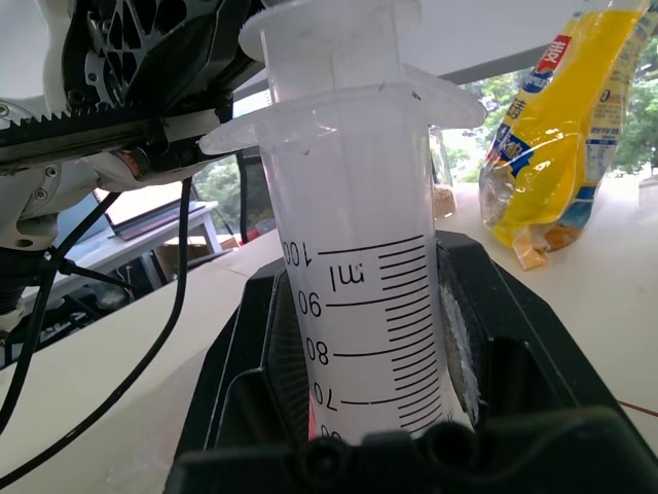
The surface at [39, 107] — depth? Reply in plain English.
7.2 inches.
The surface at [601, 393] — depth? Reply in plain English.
2.5 inches.
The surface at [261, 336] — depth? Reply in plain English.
2.7 inches.
